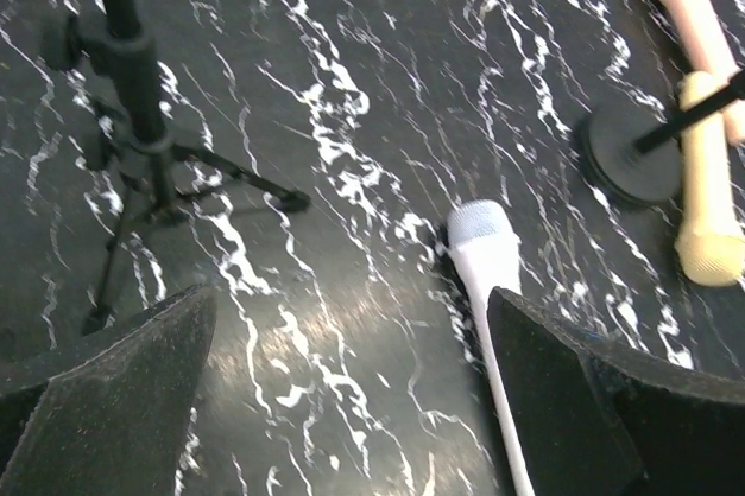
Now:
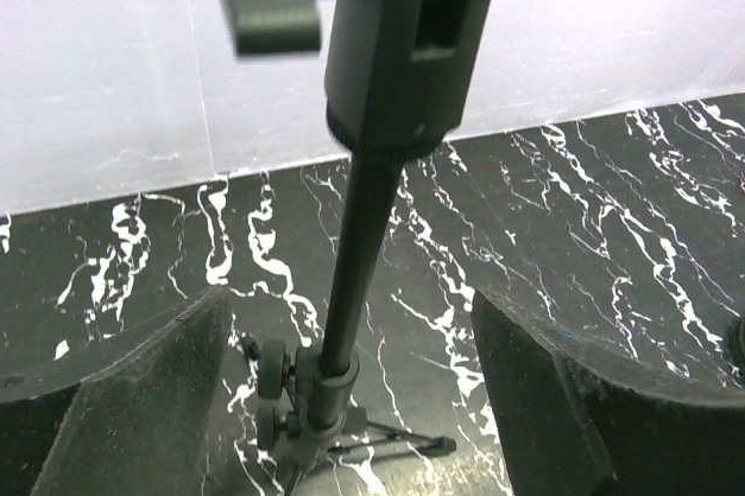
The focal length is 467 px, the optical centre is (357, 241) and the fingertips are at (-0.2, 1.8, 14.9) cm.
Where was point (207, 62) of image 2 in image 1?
out of view
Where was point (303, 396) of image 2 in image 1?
[109, 84]
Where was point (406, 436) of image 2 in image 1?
[254, 178]
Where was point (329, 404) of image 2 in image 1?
[134, 88]
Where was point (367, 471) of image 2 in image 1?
[225, 223]
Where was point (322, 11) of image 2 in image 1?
out of view
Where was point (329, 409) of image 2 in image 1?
[140, 101]
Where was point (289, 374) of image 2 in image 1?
[79, 48]
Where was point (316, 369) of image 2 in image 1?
[103, 32]
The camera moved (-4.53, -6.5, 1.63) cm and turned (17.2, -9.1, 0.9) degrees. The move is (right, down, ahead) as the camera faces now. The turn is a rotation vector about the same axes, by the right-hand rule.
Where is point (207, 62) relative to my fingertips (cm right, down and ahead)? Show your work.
Match in image 1: out of view, so can't triangulate
Depth by eye ≈ 34.2 cm
Right of the camera = (x − centre x) × depth / focal length = (207 − 357) × 34.2 / 467 = -11.0 cm
Down from the camera = (y − centre y) × depth / focal length = (62 − 241) × 34.2 / 467 = -13.1 cm
Offset = (right, down, depth) − fingertips = (-11.0, -13.1, 34.2) − (-0.2, 1.8, 14.9) = (-10.8, -14.9, 19.3) cm
Between the fingers? no
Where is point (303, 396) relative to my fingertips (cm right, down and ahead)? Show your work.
Match in image 1: (109, 84)
Lens distortion: small
Without the rotation = (109, 84) rotated by (-17.2, 9.1, -0.9) degrees = (206, 238)
Disparity in y = 238 − 396 = -158 px
Pixels from centre = 238 − 241 = -3 px
Depth = (focal length × move down − pixels from centre × move ahead) / disparity = (467 × (-6.5) − (-3) × 1.63) / (-158) = (-3035.5 − (-4.89)) / (-158) = -3030.61 / (-158) = 19.2 cm
Right of the camera = (x − centre x) × depth / focal length = (303 − 357) × 19.2 / 467 = -2.2 cm
Down from the camera = (y − centre y) × depth / focal length = (396 − 241) × 19.2 / 467 = 6.4 cm
Offset = (right, down, depth) − fingertips = (-2.2, 6.4, 19.2) − (-0.2, 1.8, 14.9) = (-2.0, 4.6, 4.3) cm
Between the fingers? no
